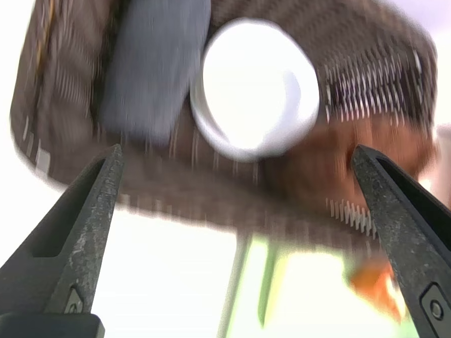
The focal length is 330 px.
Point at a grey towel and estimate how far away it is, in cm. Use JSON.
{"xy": [154, 65], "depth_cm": 21.6}
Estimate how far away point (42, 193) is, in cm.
25.1
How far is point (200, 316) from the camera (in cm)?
29.7
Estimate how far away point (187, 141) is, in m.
0.287
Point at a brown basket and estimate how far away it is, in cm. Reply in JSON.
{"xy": [361, 42], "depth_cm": 29.0}
